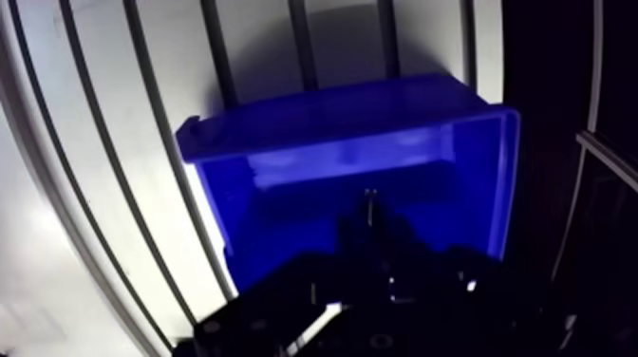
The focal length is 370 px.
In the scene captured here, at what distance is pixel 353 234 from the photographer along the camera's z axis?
0.491 feet

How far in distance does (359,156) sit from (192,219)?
133mm

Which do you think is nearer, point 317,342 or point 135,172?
point 317,342

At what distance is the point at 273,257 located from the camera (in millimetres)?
228

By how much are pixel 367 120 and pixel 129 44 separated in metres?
0.156

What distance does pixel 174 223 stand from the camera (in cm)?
26.7

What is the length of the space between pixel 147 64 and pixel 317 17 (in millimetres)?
111

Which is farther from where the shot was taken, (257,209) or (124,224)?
(124,224)

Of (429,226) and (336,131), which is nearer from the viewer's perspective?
(336,131)

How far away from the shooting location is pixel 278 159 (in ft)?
0.770

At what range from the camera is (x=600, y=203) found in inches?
50.15

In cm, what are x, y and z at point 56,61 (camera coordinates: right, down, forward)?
(-17.4, -8.5, 20.1)

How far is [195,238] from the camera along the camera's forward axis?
0.900 feet

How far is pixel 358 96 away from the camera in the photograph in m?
0.185

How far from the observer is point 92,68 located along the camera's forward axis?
0.673 ft

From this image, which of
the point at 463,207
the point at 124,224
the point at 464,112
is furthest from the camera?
the point at 124,224

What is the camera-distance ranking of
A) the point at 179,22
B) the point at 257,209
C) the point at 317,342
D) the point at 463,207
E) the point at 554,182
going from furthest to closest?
1. the point at 554,182
2. the point at 257,209
3. the point at 463,207
4. the point at 179,22
5. the point at 317,342

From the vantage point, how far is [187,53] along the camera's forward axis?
20.2 cm

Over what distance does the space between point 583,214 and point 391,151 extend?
1.697 m

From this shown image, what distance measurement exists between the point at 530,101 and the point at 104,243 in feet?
4.471

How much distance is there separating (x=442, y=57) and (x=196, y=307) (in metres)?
0.292

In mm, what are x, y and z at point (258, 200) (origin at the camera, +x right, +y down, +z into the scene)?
(-31, 13, 245)

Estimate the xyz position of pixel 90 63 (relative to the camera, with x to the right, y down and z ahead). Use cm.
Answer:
(-14.3, -8.0, 20.3)
